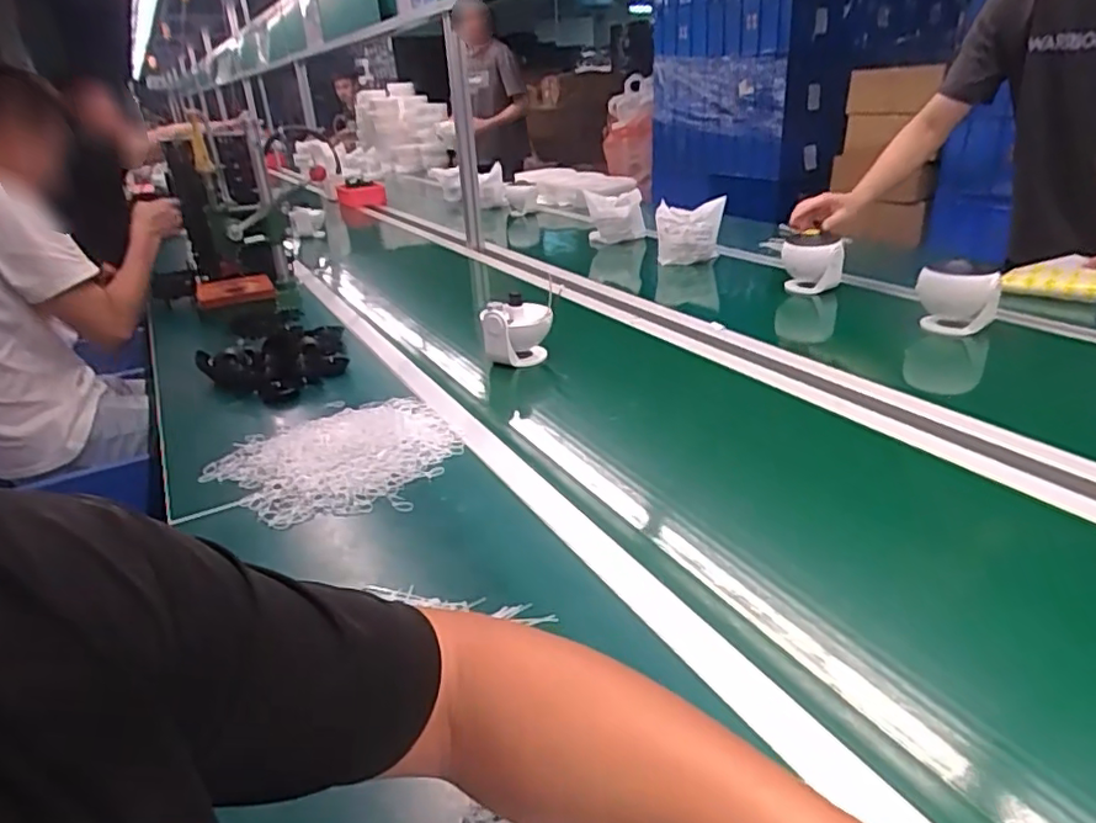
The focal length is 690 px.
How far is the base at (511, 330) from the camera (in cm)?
116.0
